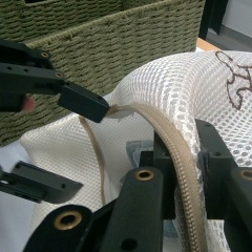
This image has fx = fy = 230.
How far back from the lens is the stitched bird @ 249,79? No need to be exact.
That's 171 millimeters.
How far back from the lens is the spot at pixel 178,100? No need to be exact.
That's 102 millimeters.
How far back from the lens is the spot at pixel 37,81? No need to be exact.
That's 178 millimeters.
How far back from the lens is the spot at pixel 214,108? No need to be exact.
That's 161 millimeters.
